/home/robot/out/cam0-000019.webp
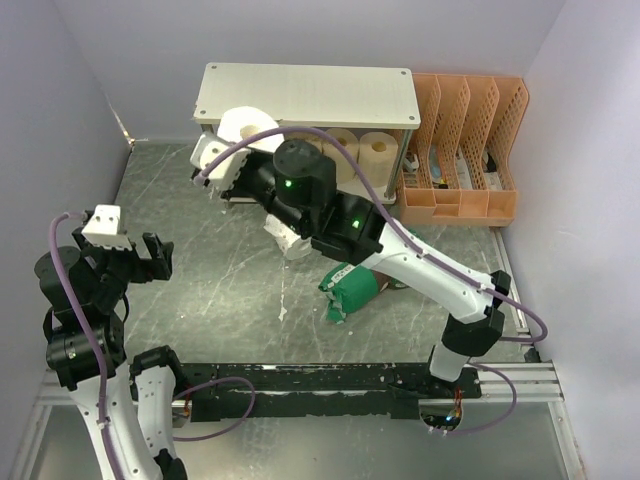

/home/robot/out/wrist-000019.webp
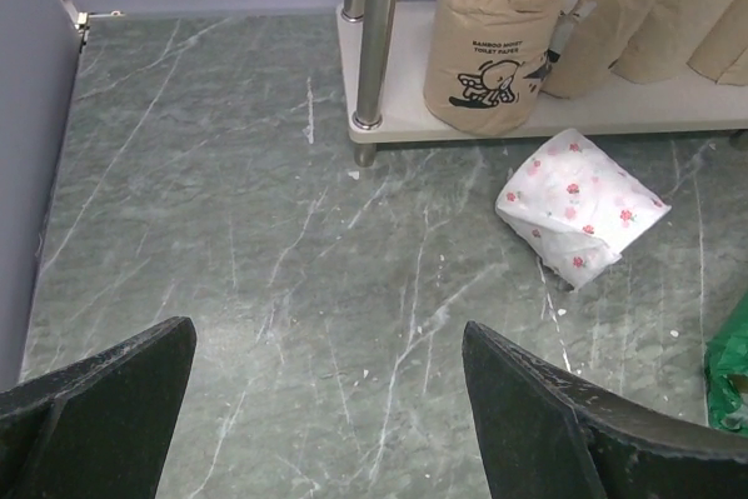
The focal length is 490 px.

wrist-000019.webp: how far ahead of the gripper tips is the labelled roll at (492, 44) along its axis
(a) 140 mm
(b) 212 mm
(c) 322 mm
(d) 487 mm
c
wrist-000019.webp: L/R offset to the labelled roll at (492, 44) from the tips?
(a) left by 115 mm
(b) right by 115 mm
b
